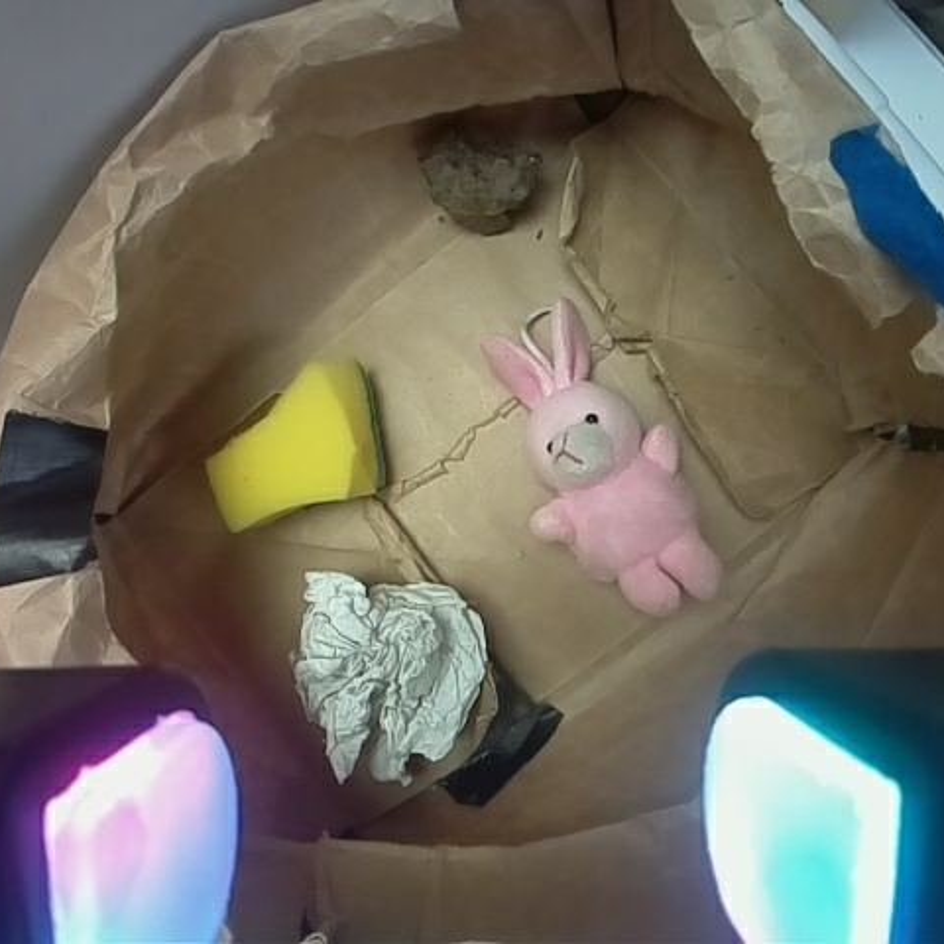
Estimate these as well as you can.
**Question:** What's the minimum gripper opening that fits around the white paper at 386,671?
**Answer:** About 6.0 centimeters across.

**Question:** Q: distance between the white paper at 386,671 and the pink plush bunny at 608,482?
**Answer:** It's about 9.1 centimeters.

**Question:** Please report the distance between the lens and the white paper at 386,671.
**Answer:** Around 20.3 centimeters.

**Question:** How far does the camera sit from the pink plush bunny at 608,482?
**Answer:** Around 20.4 centimeters.

**Question:** Checking: how far is the yellow sponge at 299,443 from my camera right now?
**Answer:** 20.8 centimeters, roughly.

